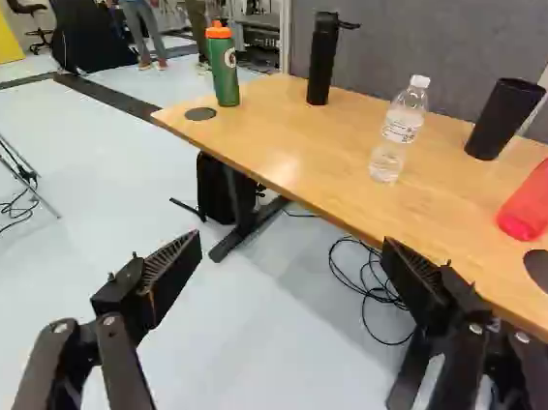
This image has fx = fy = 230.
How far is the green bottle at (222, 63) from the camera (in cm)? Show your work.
True size ≈ 6.9 cm
Edges: (211, 65), (236, 61)
Apparent size = √((236 − 211)² + (65 − 61)²) = 25 px
Depth = focal length × true size / apparent size = 230 × 6.9 / 25 = 63.5 cm
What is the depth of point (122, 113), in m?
2.217
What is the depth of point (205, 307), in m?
0.905
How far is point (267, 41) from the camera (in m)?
3.057
